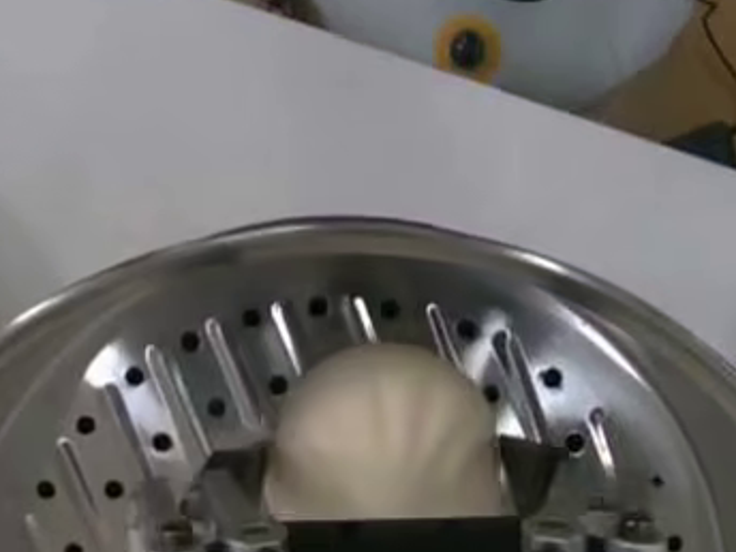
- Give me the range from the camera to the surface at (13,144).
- About 38 centimetres
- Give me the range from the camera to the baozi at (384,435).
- About 23 centimetres
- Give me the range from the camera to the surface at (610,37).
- About 92 centimetres
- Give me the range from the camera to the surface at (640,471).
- About 25 centimetres
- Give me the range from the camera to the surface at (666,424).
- About 24 centimetres
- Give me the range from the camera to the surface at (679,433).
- About 24 centimetres
